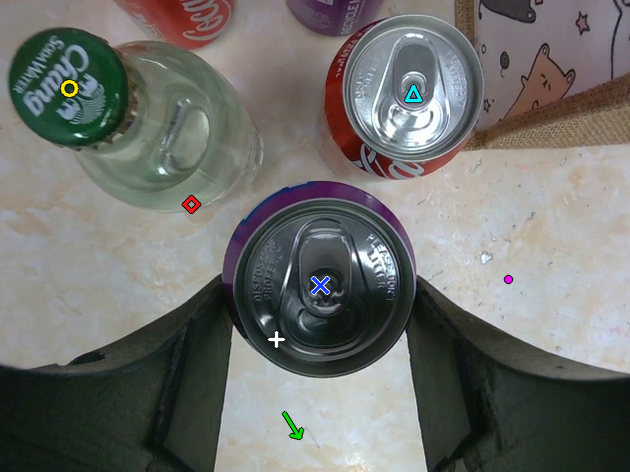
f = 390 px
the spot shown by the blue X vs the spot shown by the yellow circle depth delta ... 32 millimetres
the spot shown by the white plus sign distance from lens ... 121 millimetres
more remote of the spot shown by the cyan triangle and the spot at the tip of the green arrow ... the spot at the tip of the green arrow
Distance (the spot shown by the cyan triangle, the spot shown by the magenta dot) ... 184 millimetres
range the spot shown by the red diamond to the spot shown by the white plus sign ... 65 millimetres
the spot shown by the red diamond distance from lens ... 151 millimetres
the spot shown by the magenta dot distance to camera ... 274 millimetres
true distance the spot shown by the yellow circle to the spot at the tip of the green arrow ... 267 millimetres
